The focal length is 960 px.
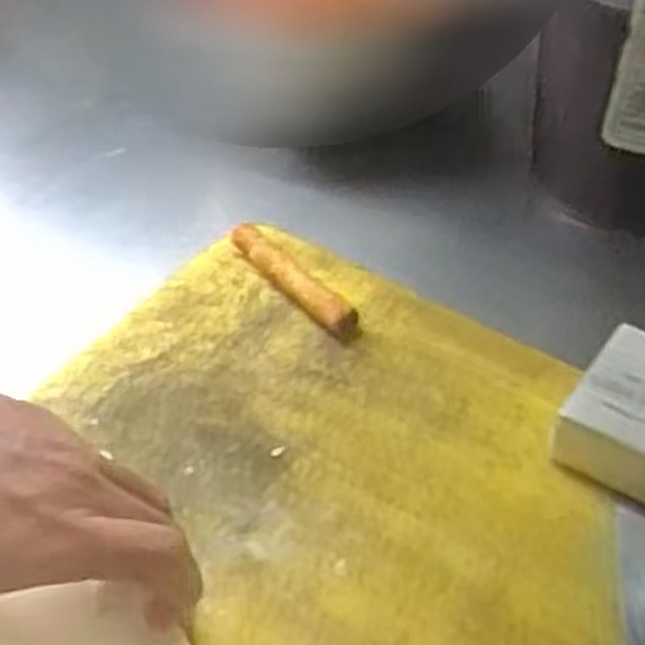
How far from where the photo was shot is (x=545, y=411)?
495mm

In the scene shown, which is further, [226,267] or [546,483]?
[226,267]

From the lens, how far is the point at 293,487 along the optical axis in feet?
1.552

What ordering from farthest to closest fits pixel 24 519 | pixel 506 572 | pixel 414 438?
pixel 414 438 > pixel 506 572 > pixel 24 519

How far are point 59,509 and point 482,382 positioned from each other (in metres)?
0.247

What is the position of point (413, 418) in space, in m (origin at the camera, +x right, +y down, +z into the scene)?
(0.047, 0.050, 0.496)

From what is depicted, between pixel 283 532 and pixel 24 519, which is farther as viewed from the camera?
pixel 283 532

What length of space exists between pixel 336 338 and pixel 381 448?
0.080 meters

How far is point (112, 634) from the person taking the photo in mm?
390

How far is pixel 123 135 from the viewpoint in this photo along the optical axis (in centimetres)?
73.5

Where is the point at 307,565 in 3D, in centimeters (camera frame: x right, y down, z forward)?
(-0.7, 11.2, 44.0)

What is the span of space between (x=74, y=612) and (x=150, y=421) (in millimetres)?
131

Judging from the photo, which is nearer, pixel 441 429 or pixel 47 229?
pixel 441 429

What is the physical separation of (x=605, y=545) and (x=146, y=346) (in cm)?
27.2

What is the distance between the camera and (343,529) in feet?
1.481

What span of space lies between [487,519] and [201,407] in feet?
0.528

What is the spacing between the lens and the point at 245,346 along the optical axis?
54.2 centimetres

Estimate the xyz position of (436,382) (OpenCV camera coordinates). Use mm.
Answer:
(61, 32, 512)

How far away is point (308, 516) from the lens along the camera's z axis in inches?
18.11

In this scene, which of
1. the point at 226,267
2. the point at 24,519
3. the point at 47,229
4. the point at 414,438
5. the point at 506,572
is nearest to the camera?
the point at 24,519

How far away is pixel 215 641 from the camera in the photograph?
41.9 cm

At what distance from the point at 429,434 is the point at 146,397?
0.506ft

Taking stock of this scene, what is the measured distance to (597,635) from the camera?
16.07 inches
